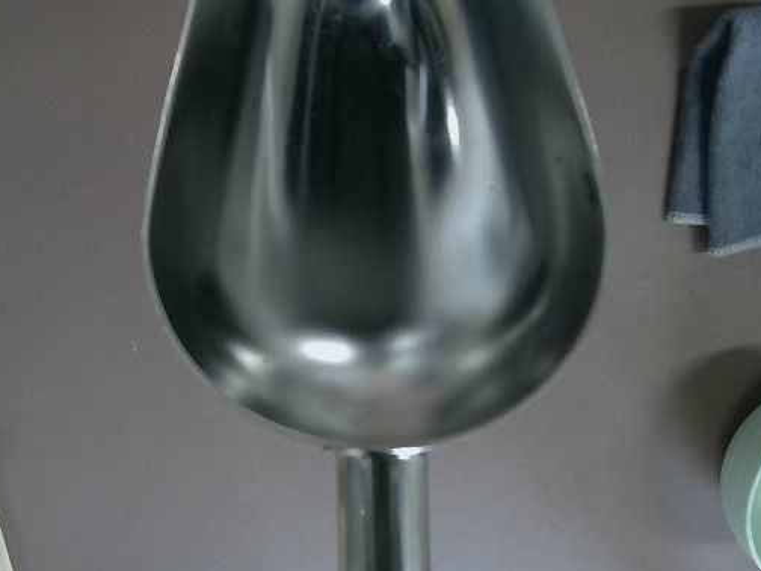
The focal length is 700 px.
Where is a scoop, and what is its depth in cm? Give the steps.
Pixel: (375, 225)
Opposite edges: (194, 362), (559, 362)
Size in the image = 559 - 194 = 365 px
True size: about 7.2 cm
Depth = focal length * true size / size in the image = 700 * 7.2 / 365 = 13.8 cm
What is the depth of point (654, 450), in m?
0.436
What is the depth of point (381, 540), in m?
0.112
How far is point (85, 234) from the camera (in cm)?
35.3
